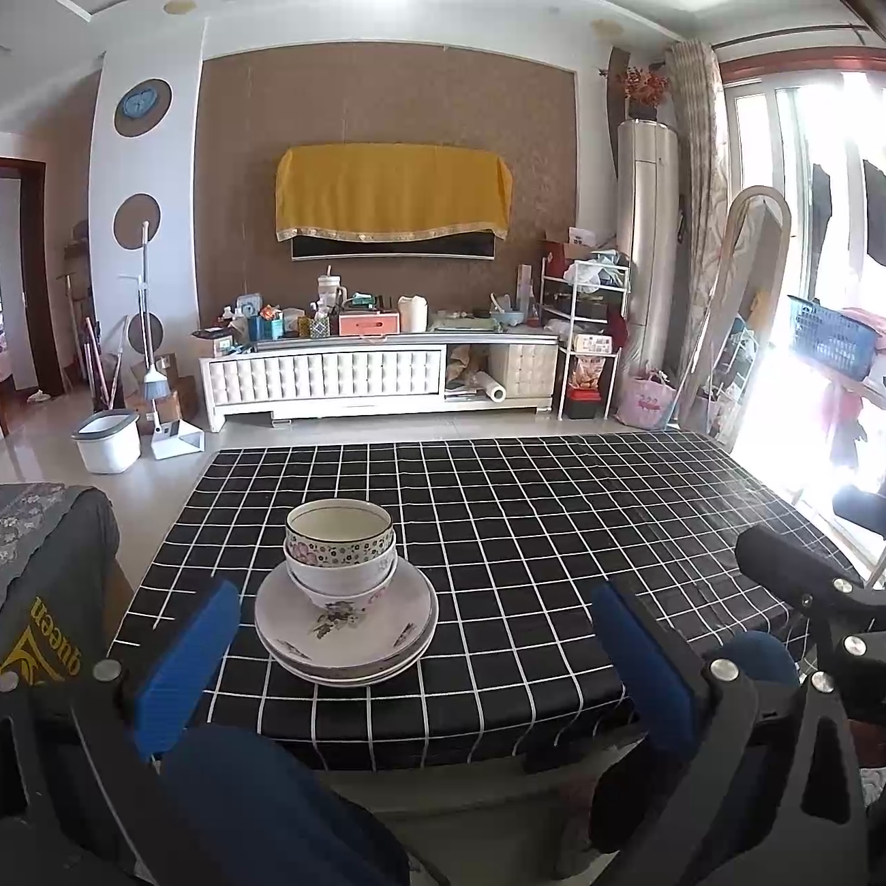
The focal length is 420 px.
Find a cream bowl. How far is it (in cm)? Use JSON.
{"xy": [310, 530], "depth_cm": 38.7}
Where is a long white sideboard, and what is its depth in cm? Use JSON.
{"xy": [340, 373], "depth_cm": 187.3}
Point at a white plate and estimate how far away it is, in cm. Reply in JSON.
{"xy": [298, 632], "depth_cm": 38.3}
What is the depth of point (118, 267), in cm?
176.6
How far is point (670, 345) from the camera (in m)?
2.052
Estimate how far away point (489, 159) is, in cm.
167.9
